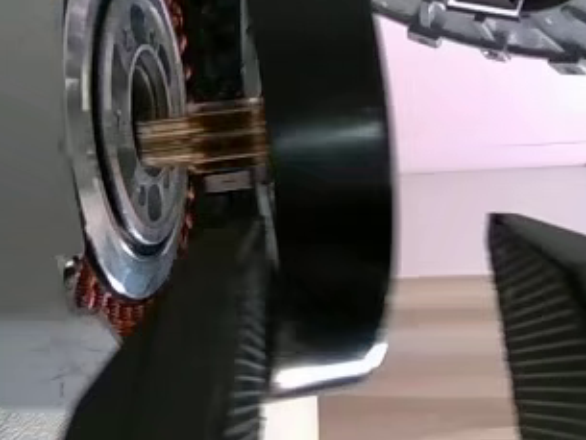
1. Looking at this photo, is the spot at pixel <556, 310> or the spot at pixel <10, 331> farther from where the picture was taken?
The spot at pixel <10, 331>
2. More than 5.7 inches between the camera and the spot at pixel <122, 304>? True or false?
False
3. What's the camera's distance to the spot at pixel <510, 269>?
3.7 inches
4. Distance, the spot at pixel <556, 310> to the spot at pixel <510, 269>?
0.6 inches
